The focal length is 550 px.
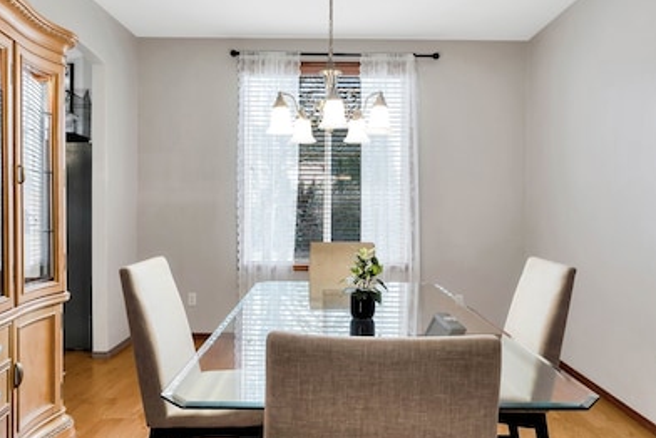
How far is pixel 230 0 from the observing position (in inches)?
144

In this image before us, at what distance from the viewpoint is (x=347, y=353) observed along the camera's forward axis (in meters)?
1.08

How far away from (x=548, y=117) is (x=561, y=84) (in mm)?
313

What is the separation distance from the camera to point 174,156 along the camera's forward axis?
4.62 meters

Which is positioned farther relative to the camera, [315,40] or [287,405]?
[315,40]

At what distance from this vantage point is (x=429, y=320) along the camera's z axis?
231cm

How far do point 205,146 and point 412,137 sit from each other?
172 cm

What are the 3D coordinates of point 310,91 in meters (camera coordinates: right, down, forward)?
(-0.15, -1.08, 4.61)

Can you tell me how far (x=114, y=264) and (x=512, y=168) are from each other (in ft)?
10.8

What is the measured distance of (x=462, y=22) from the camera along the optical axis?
13.4 feet

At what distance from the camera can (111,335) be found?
423cm

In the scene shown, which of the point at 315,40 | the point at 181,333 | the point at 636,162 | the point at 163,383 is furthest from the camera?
the point at 315,40

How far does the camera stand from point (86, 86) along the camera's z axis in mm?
4091

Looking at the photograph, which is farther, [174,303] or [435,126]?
[435,126]

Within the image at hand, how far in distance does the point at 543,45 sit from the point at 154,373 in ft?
12.4

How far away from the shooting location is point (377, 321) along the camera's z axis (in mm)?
2256

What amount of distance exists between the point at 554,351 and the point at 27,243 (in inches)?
87.0

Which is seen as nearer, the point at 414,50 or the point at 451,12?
the point at 451,12

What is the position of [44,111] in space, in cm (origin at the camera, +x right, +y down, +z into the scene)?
(-131, -50, 256)

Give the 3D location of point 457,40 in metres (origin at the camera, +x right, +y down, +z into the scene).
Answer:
(1.09, -1.50, 4.57)

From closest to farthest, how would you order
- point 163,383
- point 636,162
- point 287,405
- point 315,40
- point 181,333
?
point 287,405, point 163,383, point 181,333, point 636,162, point 315,40

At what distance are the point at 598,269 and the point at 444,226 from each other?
142 centimetres

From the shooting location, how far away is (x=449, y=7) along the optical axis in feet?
12.4
